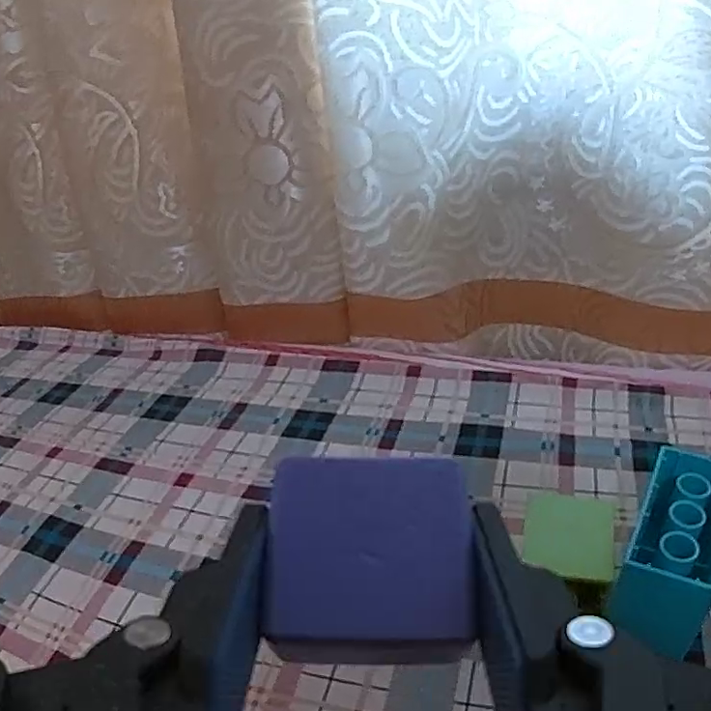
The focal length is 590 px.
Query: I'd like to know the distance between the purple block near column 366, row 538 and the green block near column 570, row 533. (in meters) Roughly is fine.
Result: 0.10 m
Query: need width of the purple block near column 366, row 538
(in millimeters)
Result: 37 mm
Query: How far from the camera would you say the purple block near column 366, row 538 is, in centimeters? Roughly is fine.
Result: 11 cm
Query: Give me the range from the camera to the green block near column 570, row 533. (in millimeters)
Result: 180 mm
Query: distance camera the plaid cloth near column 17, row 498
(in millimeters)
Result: 247 mm
